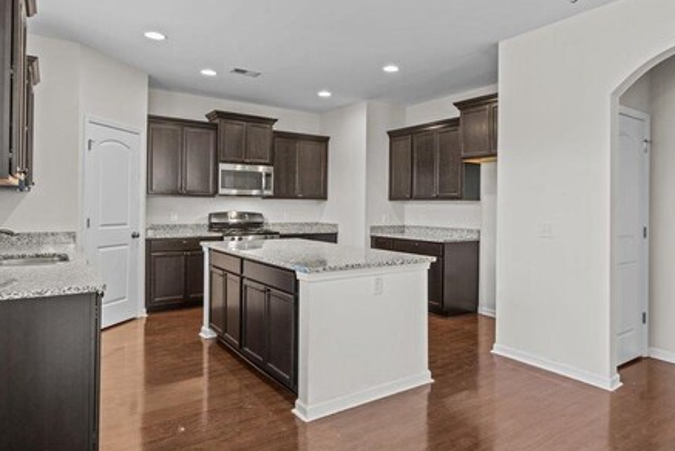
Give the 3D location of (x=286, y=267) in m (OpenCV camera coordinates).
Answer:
(-0.31, 0.27, 3.07)

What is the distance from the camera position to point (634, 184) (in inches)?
144

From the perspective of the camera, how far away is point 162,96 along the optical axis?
6.41 meters

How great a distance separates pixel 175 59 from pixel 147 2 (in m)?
1.41

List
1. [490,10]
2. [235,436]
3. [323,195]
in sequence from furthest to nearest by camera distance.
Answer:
[323,195], [490,10], [235,436]

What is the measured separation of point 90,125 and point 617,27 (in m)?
4.78

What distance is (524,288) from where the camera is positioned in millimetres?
3828

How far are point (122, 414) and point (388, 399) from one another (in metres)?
1.65

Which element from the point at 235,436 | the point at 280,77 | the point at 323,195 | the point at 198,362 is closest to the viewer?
the point at 235,436

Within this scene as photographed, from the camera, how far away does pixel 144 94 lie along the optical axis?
219 inches

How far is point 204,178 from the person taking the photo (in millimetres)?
6346

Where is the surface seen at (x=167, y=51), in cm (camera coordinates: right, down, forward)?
(-165, -172, 475)

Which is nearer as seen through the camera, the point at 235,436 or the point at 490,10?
the point at 235,436

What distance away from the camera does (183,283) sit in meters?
5.99

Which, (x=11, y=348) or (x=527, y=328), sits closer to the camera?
(x=11, y=348)

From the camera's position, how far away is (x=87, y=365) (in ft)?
7.55

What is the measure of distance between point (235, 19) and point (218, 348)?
2.83m

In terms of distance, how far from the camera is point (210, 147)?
6.36m

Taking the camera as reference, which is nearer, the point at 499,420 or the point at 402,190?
the point at 499,420

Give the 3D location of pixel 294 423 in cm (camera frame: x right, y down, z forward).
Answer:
(-24, 117, 287)

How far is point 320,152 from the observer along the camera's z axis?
7.30 m

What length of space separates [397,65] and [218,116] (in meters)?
2.65

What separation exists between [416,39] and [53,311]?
11.1 ft
